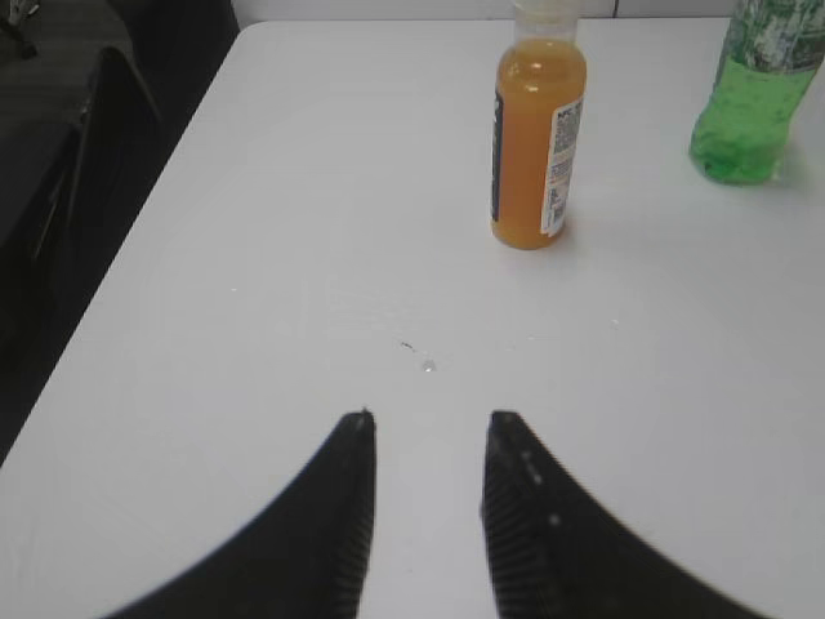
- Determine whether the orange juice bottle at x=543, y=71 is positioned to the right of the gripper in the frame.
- yes
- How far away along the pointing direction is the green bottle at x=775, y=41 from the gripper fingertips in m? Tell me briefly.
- 0.313 metres from the fingertips.
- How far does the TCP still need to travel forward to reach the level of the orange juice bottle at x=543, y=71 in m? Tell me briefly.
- Approx. 0.262 metres.
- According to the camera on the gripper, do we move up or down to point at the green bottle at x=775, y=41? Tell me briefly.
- Head up to aim at the green bottle at x=775, y=41.
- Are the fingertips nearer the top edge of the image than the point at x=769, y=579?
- Yes.
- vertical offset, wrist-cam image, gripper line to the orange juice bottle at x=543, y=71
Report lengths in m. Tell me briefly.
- 0.063 metres up relative to the gripper axis.
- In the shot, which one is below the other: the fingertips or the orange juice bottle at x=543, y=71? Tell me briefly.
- The fingertips appear below the orange juice bottle at x=543, y=71 in the shot.
